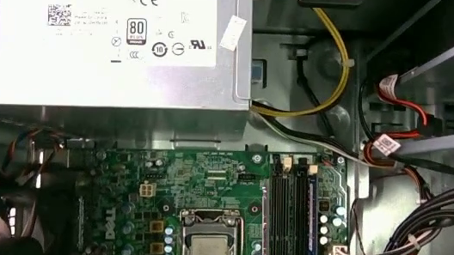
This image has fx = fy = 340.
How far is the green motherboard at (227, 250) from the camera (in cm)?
28.6
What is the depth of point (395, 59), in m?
0.248
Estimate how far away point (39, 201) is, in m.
0.211
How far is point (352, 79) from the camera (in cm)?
31.0
